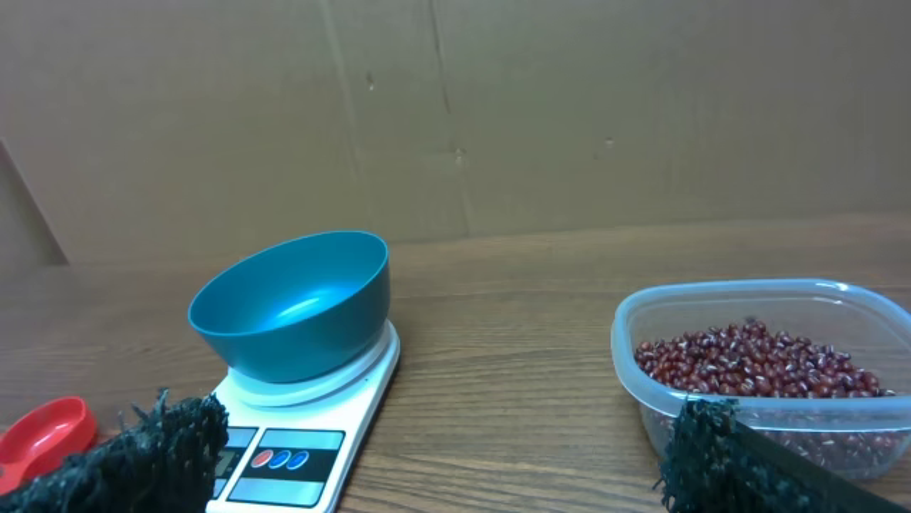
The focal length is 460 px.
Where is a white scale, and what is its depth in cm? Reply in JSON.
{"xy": [299, 422], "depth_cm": 34.7}
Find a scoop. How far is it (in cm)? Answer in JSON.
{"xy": [51, 433], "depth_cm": 39.8}
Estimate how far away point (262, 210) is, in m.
0.731
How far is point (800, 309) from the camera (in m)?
0.302
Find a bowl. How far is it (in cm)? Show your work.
Pixel: (295, 328)
Edge pixels: (212, 348), (387, 270)
Span in the image = √((387 - 212)² + (348 - 270)²) = 192 px
Real span ≈ 14.0 cm
Distance from the camera = focal length · real span / span in the image = 460 · 14.0 / 192 = 33.5 cm
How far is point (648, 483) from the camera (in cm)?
27.6
